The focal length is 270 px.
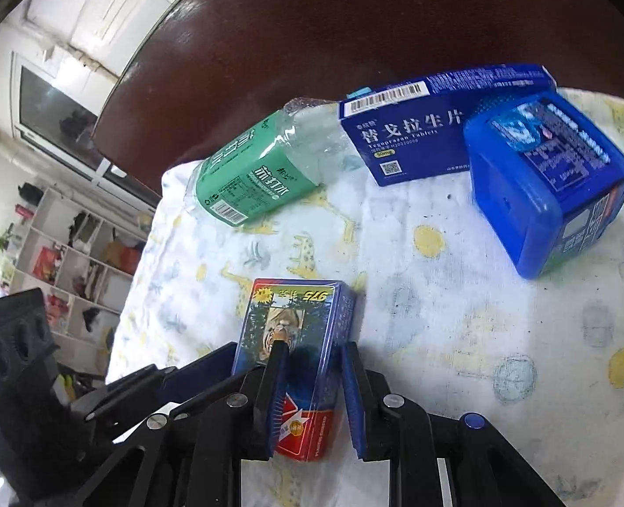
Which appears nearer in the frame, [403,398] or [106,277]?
[403,398]

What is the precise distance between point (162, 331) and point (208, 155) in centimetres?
19.6

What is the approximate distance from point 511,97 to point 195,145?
0.946 ft

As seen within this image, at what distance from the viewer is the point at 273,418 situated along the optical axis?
7.1cm

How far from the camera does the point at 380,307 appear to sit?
12.6cm

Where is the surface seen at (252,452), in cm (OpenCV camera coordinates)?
(-1.8, 5.7, 6.1)

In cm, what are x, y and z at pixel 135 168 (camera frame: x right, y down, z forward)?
(-26.6, -13.6, 33.3)

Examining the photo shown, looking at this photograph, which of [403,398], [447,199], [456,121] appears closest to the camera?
[403,398]

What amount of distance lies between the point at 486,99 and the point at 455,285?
0.087m

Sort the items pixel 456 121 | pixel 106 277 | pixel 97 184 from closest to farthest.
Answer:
pixel 456 121 → pixel 97 184 → pixel 106 277

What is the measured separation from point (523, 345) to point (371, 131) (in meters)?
0.118

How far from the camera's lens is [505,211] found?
0.082 metres

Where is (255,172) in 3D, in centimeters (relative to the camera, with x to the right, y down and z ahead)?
(-3.6, -5.2, 16.3)

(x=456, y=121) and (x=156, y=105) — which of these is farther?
(x=156, y=105)

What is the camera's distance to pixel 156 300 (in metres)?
0.260

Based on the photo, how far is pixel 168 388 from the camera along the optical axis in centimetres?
12.3

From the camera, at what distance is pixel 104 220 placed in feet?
5.618

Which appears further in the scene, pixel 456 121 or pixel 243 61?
pixel 243 61

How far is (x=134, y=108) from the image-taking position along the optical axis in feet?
0.706

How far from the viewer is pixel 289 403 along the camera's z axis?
11.0cm

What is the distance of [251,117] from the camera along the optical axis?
0.708ft

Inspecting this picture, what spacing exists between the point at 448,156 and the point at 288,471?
0.186 m

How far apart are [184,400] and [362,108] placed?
18.1 cm
